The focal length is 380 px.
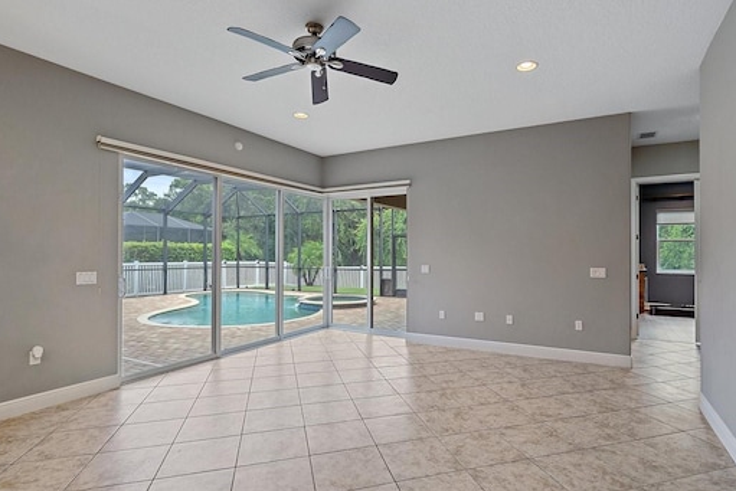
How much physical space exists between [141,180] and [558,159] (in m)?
4.75

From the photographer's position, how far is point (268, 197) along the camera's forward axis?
5.87 metres

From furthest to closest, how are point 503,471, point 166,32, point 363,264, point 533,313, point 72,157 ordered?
point 363,264 → point 533,313 → point 72,157 → point 166,32 → point 503,471

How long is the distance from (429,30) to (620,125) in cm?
284

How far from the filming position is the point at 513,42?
2.85 m

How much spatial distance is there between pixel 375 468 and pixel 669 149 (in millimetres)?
5979

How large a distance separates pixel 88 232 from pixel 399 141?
3.84 metres

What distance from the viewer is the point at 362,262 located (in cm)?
643

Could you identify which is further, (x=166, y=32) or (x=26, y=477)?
(x=166, y=32)

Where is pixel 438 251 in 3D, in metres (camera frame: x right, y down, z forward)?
(1.04, 0.08, 5.46)

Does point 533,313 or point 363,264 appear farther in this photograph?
point 363,264

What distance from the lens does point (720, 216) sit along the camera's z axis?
245 centimetres

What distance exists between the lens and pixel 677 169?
5.20 metres

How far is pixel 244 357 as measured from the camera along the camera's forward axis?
16.4ft

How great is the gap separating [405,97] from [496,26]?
4.66ft

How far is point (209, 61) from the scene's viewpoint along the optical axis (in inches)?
133

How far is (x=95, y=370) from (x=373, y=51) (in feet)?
12.5

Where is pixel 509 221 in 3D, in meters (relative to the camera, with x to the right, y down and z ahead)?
(1.87, -0.32, 4.89)

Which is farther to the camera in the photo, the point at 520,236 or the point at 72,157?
the point at 520,236

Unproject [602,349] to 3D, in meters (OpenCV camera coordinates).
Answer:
(2.75, 1.21, 4.22)

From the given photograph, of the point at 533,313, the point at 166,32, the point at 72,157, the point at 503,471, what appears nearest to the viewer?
the point at 503,471

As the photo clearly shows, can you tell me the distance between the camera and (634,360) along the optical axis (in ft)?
14.3

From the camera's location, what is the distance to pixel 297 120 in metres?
4.82
